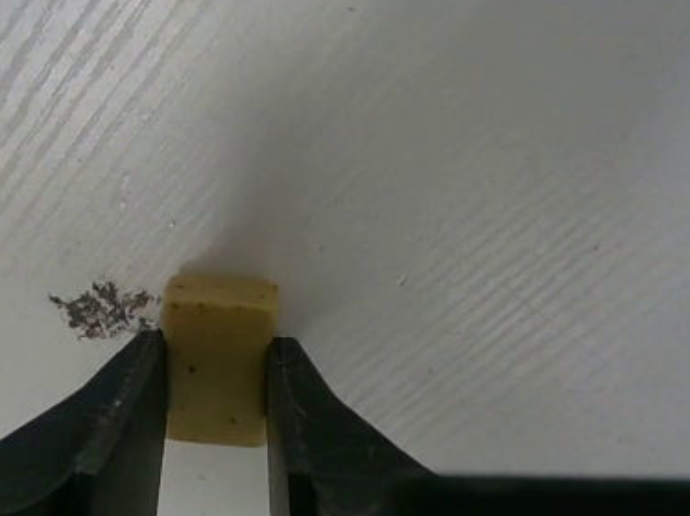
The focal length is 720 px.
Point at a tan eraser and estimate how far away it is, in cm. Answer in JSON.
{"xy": [218, 316], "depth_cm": 13.5}
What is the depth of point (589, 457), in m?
0.16
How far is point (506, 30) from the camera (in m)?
0.12
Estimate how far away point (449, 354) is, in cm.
14.9
